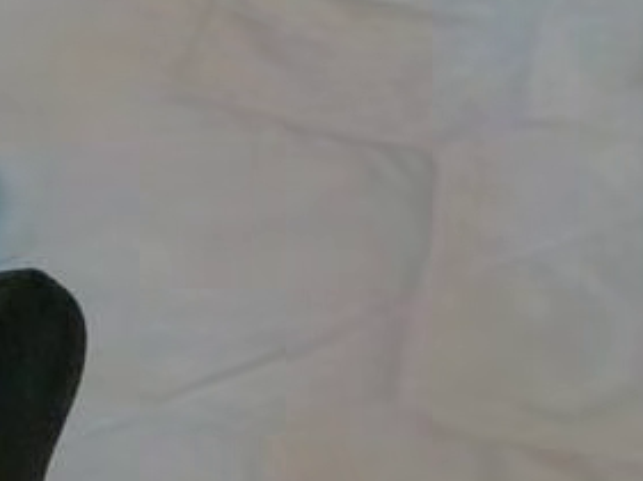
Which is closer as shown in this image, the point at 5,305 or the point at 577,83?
the point at 5,305

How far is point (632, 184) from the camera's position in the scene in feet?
0.98

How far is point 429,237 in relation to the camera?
0.29 metres

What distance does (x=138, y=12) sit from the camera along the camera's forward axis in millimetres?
348

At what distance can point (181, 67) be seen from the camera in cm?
33.2

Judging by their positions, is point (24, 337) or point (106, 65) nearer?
point (24, 337)

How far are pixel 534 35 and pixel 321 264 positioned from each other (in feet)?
0.39

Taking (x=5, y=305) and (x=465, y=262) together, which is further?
(x=465, y=262)

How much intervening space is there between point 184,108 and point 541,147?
0.395 ft

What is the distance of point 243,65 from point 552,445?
0.17 meters

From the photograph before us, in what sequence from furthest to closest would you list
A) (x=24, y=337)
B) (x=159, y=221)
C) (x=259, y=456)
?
1. (x=159, y=221)
2. (x=259, y=456)
3. (x=24, y=337)

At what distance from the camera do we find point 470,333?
10.75 inches

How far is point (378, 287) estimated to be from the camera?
28.2 cm

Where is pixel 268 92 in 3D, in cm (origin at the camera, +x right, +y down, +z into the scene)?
(-1.9, -5.0, 32.5)

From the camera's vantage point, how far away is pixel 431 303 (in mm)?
279

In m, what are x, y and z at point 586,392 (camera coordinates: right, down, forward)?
(0.074, 0.043, 0.263)

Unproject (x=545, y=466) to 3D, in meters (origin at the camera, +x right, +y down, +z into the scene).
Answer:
(0.060, 0.061, 0.253)

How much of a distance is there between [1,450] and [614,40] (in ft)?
0.97

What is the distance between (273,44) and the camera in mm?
336

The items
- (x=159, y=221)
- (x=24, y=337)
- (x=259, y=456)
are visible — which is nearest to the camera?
(x=24, y=337)

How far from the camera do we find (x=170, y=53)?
13.22 inches

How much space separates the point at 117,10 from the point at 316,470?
192 mm
